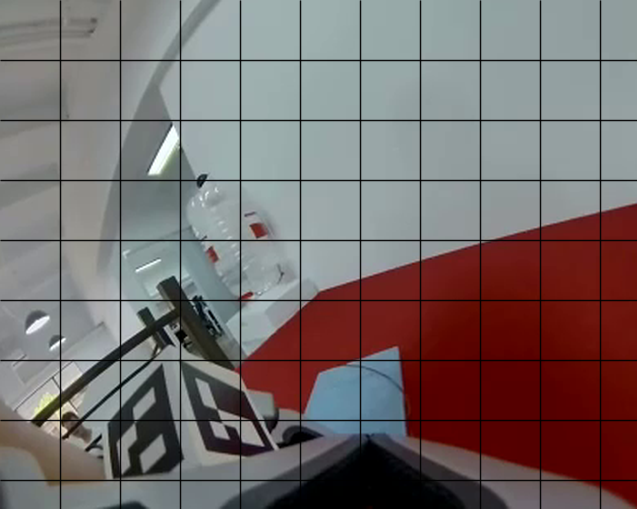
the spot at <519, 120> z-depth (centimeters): 50.3
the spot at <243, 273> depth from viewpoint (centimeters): 95.6
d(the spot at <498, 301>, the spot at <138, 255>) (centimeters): 532.4
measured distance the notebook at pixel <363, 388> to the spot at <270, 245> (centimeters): 79.4
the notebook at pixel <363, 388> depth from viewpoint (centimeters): 30.1
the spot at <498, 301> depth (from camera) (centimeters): 33.9
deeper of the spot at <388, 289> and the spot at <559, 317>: spot at <388, 289>
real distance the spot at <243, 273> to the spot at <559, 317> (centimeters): 94.4
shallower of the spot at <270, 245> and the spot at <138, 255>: spot at <270, 245>
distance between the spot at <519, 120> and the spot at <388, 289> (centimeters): 58.1
